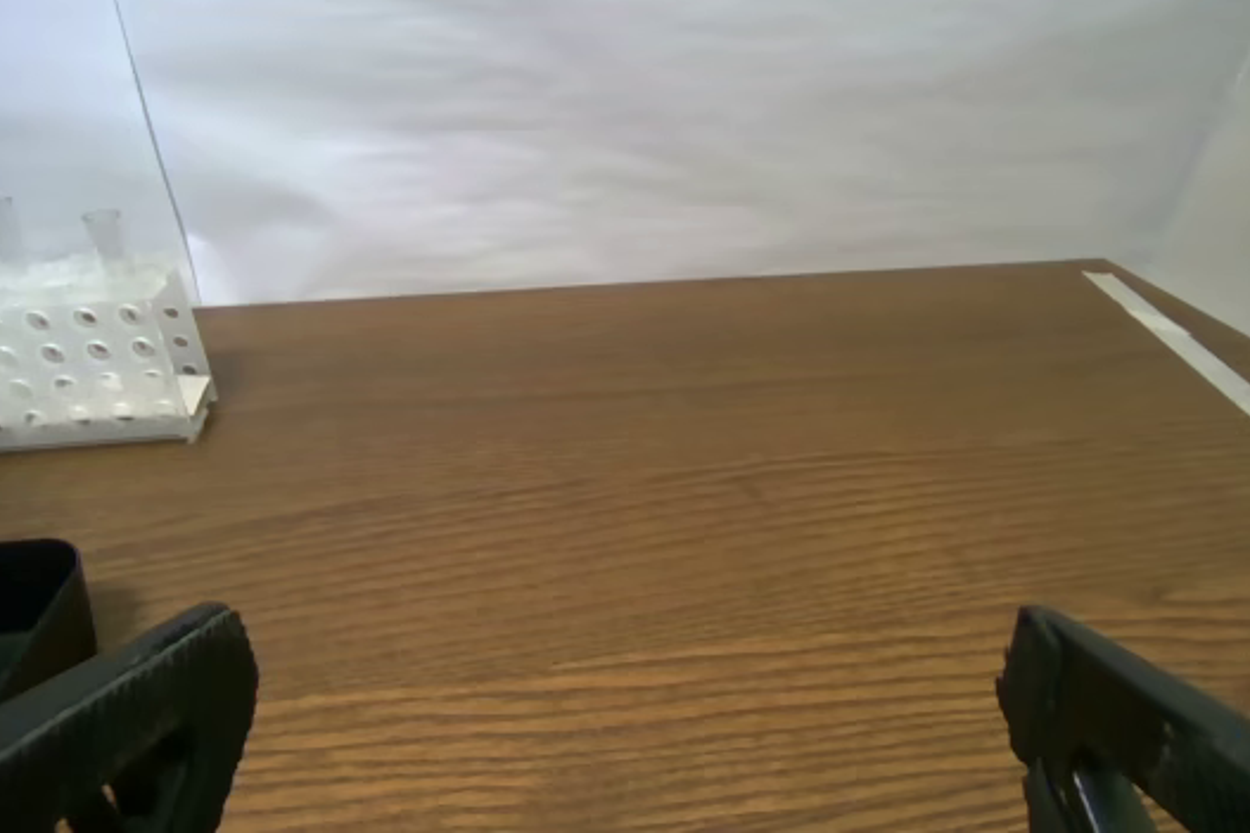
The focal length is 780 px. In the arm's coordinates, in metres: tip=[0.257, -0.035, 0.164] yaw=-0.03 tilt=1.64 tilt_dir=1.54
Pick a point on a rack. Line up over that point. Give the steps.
Rack: pixel (24, 359)
Spot straight below the gripper: below the picture
Offset right in the picture ≈ -0.333 m
Offset up in the picture ≈ 0.265 m
Picture right, in the arm's axes = (cos(yaw), sin(yaw)) = (cos(-0.03), sin(-0.03)) = (1.000, -0.030)
Picture up, in the arm's axes = (-sin(yaw), cos(yaw)) = (0.030, 1.000)
Move = offset right × picture right + offset up × picture up = -0.333 × (1.000, -0.030) + 0.265 × (0.030, 1.000) = (-0.325, 0.275) m
Target = tip + move = (0.257, -0.035) + (-0.325, 0.275) = (-0.068, 0.240) m
Length of the move = √((-0.325)² + 0.275²) = 0.426 m
Lined up before moving (within 0.02 m)? 0.426 ≥ 0.02, so no
